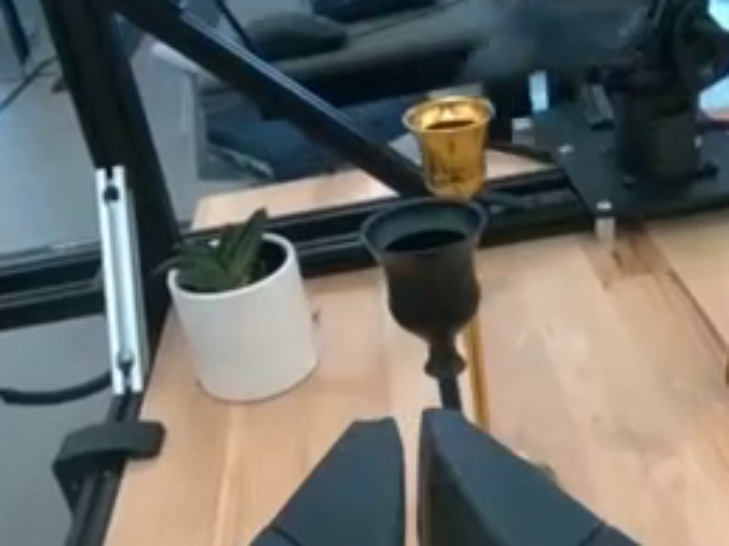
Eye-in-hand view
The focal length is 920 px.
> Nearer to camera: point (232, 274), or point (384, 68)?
Point (232, 274)
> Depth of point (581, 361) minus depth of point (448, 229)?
27.5 cm
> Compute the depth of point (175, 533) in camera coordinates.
44.2 cm
